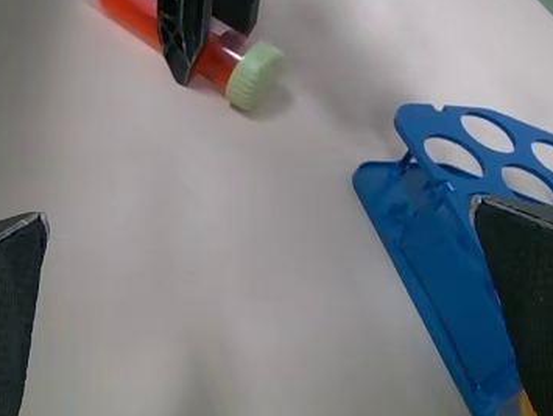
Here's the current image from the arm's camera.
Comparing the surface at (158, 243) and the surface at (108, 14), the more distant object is the surface at (108, 14).
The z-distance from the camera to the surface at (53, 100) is 10.2 in.
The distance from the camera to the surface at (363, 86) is 14.1 in.
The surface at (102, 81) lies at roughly 11.0 in from the camera.
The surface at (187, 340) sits 8.1 in from the camera.
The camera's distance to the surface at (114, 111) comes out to 10.6 in.
